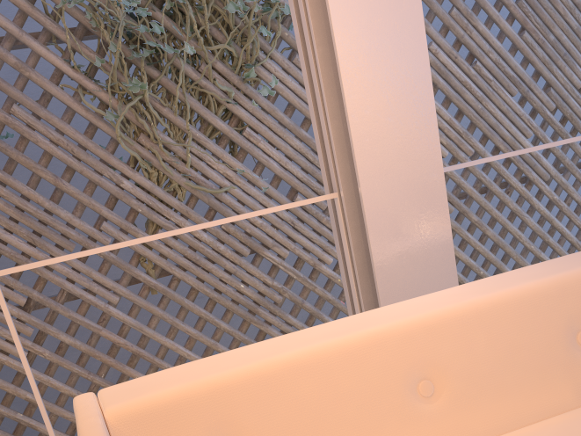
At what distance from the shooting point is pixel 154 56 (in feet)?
8.92

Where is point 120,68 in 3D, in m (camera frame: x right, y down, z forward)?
(-0.54, -0.44, 2.65)

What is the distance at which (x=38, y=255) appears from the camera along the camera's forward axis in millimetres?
2506

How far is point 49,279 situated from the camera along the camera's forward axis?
99.1 inches

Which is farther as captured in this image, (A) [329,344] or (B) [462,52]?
(B) [462,52]

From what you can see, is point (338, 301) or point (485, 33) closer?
point (338, 301)

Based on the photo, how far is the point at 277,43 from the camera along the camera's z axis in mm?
2947

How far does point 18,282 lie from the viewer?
2.48 m

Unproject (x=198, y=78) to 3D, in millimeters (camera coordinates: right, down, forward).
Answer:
(-307, -433, 2760)

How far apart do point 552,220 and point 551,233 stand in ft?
0.32

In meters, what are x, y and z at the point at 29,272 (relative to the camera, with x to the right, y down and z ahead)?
(-1.33, 0.29, 3.89)

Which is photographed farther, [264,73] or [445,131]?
[445,131]

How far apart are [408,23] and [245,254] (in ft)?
5.42

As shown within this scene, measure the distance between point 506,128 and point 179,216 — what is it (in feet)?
4.83

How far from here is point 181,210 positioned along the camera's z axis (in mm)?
2711

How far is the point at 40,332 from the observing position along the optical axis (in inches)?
100

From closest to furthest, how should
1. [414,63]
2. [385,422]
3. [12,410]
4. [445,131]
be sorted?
[385,422] < [414,63] < [12,410] < [445,131]

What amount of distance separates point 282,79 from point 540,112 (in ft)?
3.93

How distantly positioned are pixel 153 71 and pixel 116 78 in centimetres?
13

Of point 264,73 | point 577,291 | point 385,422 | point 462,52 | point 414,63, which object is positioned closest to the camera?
point 385,422

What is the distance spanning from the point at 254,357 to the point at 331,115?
571 millimetres

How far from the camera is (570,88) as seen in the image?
11.3ft

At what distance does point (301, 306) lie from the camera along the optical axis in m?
2.88
